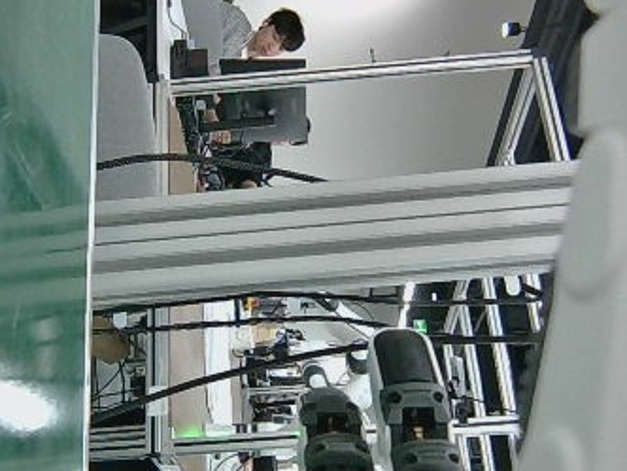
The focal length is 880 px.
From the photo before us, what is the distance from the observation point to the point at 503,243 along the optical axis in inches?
19.98

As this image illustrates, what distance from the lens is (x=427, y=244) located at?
50.8 centimetres

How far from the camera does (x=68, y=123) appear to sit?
375 mm

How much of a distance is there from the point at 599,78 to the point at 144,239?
0.434 meters

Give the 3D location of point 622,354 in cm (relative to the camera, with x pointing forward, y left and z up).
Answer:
(8.5, -2.9, -1.1)

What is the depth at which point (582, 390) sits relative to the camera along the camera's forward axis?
0.282 ft

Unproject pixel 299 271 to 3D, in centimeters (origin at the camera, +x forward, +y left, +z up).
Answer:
(50.3, 0.8, -2.1)

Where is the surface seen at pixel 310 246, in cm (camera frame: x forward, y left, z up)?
(50.7, 0.2, -0.7)

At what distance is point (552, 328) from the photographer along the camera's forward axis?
3.72 inches

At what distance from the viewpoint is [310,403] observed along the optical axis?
0.300 meters

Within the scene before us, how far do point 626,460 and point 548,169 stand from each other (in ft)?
1.523

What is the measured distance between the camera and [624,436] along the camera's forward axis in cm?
8.2

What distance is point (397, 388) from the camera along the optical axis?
0.284 meters

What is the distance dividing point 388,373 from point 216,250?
0.212 m

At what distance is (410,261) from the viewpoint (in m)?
0.506
